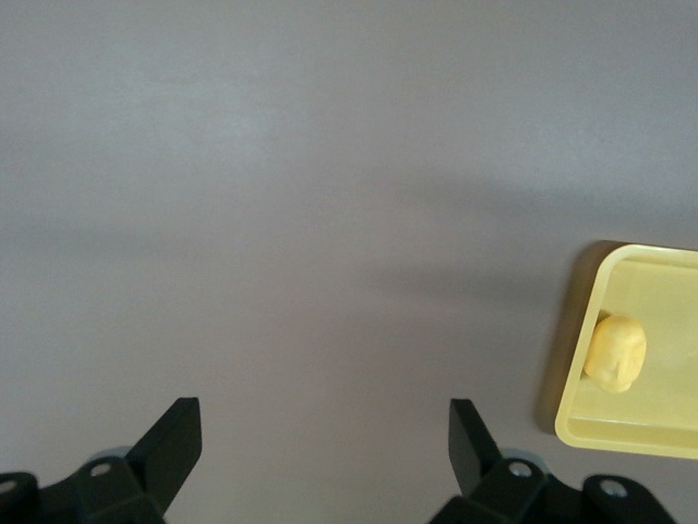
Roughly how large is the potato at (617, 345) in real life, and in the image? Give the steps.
Real span: about 8.7 cm
Endpoints: (605, 391), (626, 316)
Apparent span = sqrt((626 - 605)^2 + (391 - 316)^2) = 78 px
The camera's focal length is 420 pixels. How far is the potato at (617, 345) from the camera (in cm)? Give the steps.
Depth = focal length * real span / apparent span = 420 * 8.7 / 78 = 46.8 cm
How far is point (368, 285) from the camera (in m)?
0.49
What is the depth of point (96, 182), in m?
0.46
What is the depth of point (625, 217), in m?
0.46
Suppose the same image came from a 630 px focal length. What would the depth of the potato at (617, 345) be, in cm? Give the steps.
Depth = focal length * real span / apparent span = 630 * 8.7 / 78 = 70.3 cm
